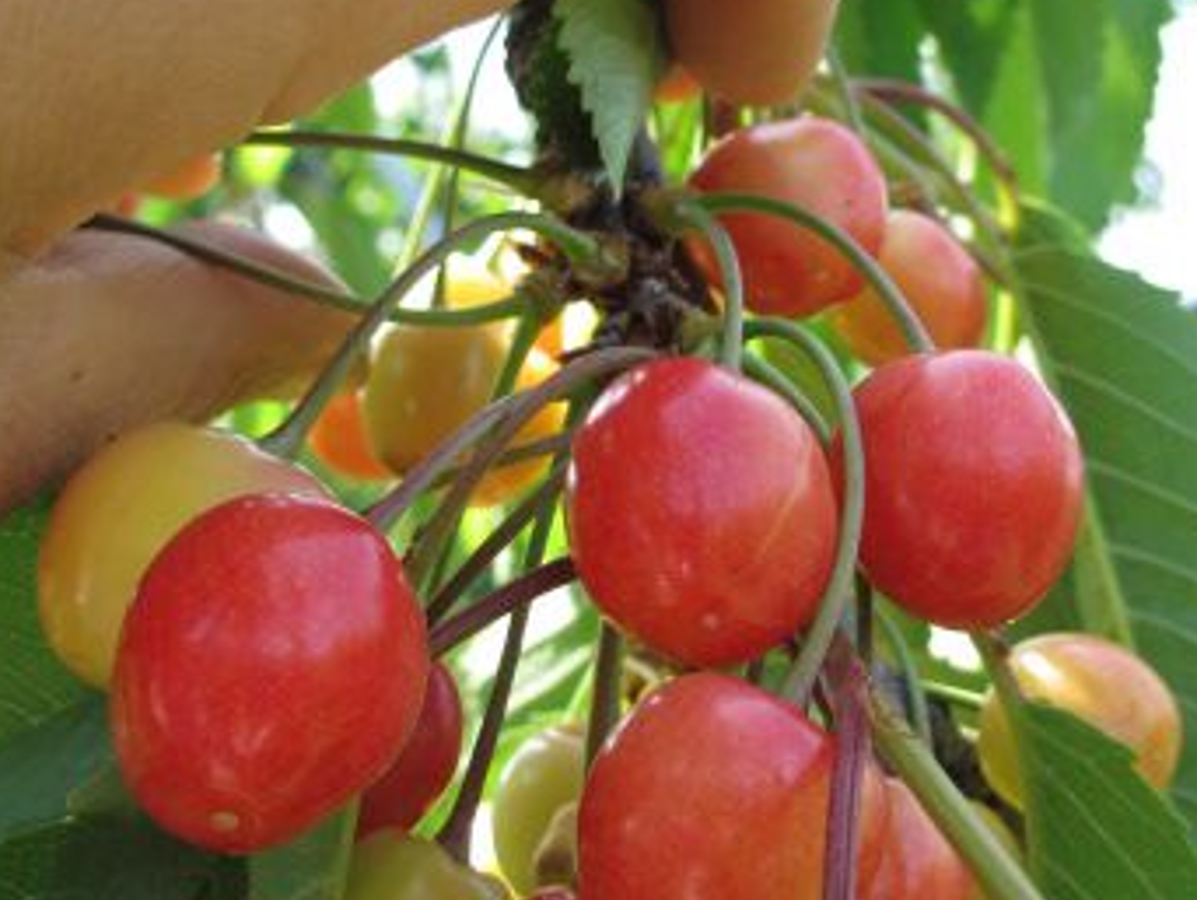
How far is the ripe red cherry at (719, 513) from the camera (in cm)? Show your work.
Opposite edges: (698, 358), (698, 670)
Physical span: about 2.2 cm
Span in pixels = 670 - 358 = 312 px
Focal length: about 1940 px
Depth = focal length * physical span / span in pixels = 1940 * 2.2 / 312 = 13.7 cm
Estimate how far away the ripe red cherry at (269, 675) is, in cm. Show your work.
Opposite edges: (260, 495), (260, 852)
Physical span: about 2.5 cm
Span in pixels = 852 - 495 = 357 px
Depth = focal length * physical span / span in pixels = 1940 * 2.5 / 357 = 13.6 cm
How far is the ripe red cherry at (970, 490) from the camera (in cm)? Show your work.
Opposite edges: (970, 349), (970, 633)
Physical span: about 2.2 cm
Span in pixels = 633 - 349 = 284 px
Depth = focal length * physical span / span in pixels = 1940 * 2.2 / 284 = 15.0 cm
